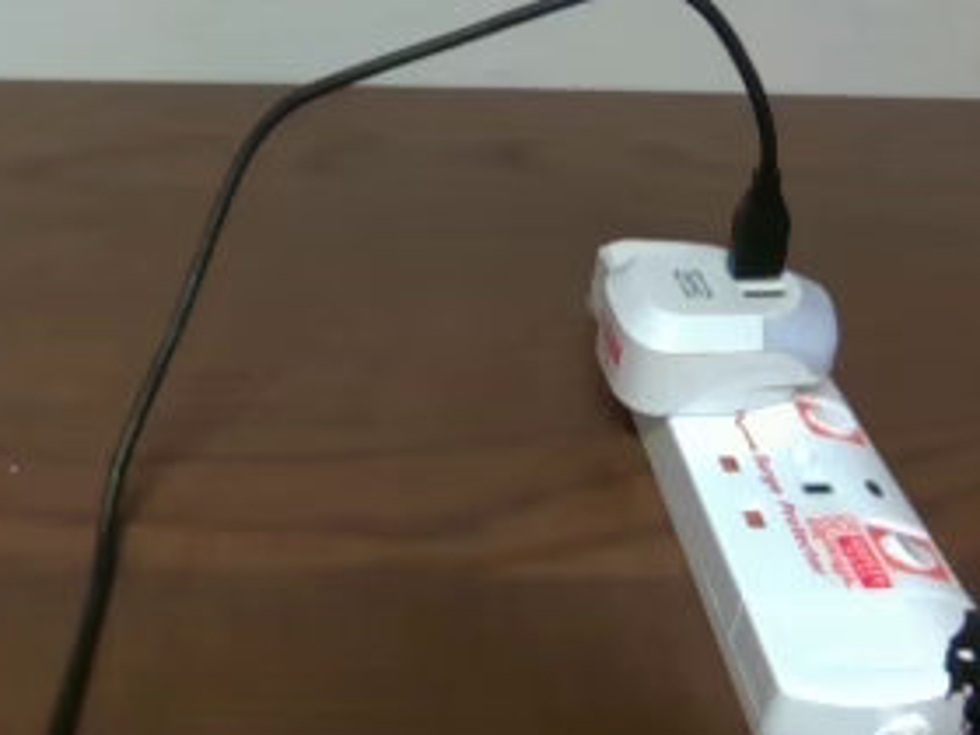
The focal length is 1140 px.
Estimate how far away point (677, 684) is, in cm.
29.3
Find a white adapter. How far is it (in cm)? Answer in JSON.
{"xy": [838, 603], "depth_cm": 28.5}
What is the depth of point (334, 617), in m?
0.308
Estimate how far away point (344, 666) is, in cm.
29.4
